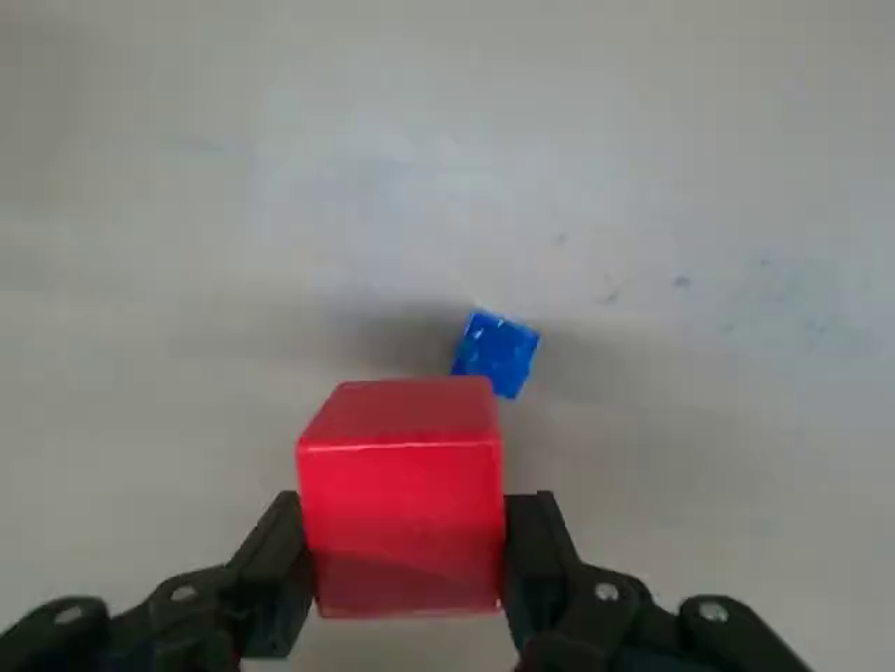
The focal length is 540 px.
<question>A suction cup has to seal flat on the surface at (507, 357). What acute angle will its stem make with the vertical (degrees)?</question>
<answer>12</answer>
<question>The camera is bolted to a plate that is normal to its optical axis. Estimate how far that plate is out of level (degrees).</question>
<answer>7</answer>
